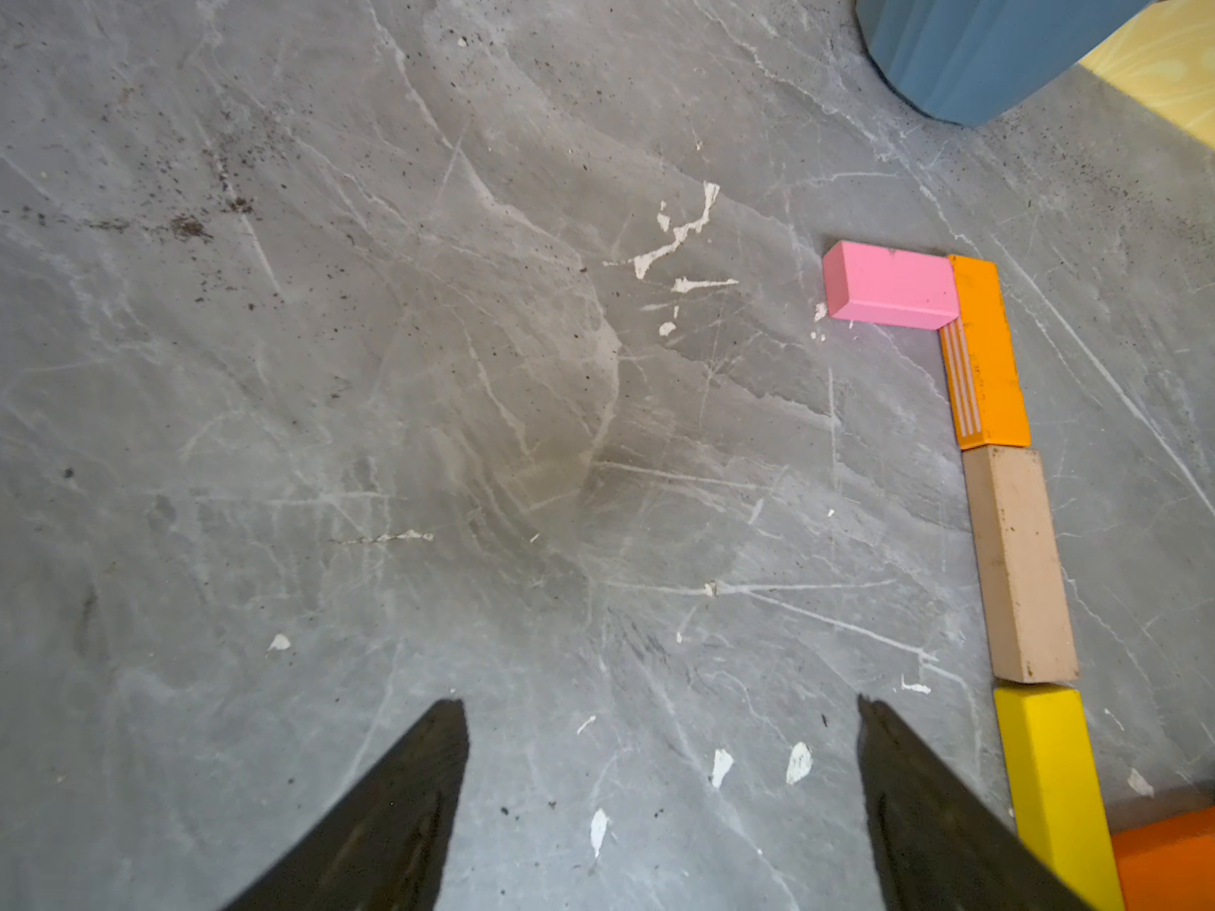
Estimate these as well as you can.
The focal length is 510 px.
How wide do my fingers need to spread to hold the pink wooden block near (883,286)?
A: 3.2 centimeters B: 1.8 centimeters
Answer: A
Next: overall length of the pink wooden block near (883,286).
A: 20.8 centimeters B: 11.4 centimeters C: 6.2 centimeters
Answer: C
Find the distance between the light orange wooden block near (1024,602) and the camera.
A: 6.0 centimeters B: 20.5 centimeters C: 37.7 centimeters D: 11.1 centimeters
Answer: B
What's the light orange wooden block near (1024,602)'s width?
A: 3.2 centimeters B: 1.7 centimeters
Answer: A
